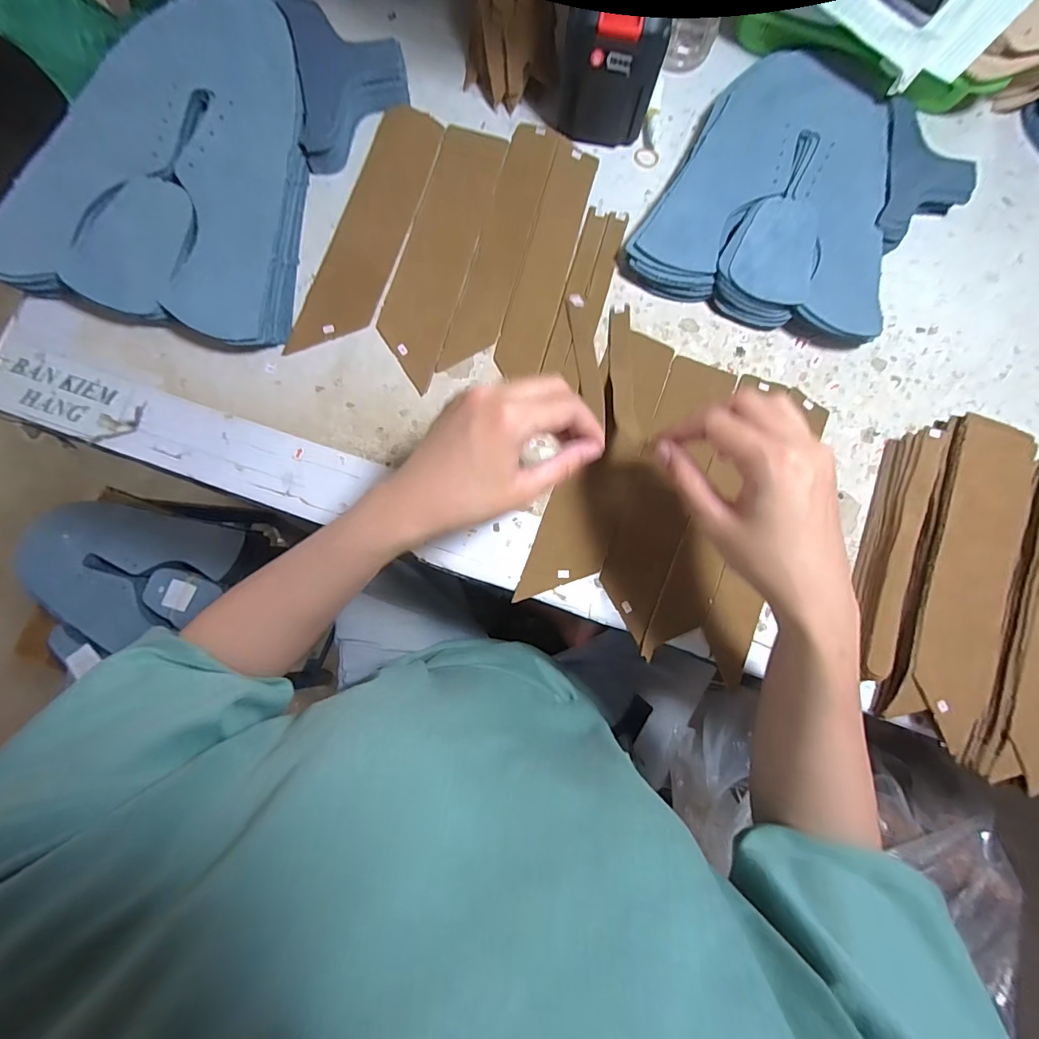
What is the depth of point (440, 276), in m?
0.38
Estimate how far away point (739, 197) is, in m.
0.38
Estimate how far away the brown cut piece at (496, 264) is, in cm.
38.8
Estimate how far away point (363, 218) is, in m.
0.38
